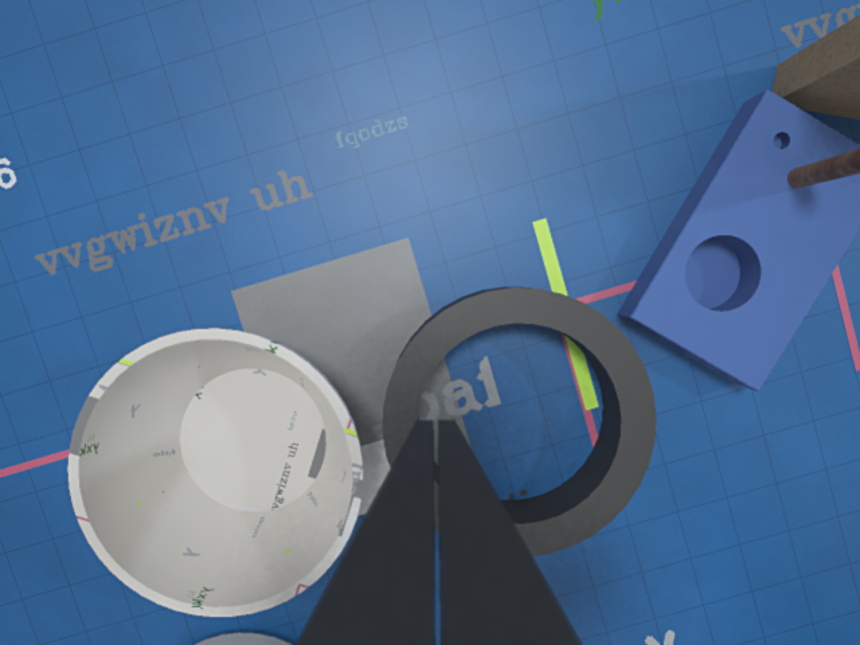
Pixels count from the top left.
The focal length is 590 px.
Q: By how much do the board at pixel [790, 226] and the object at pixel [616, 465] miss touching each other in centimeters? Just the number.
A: 0.7
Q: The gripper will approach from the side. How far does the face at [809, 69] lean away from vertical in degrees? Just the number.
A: 0
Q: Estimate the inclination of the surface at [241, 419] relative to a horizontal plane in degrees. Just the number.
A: 0
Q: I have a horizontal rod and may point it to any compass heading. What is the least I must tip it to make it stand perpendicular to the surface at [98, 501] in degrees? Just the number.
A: 12
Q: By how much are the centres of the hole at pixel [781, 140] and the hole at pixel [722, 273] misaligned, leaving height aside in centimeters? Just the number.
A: 5.3
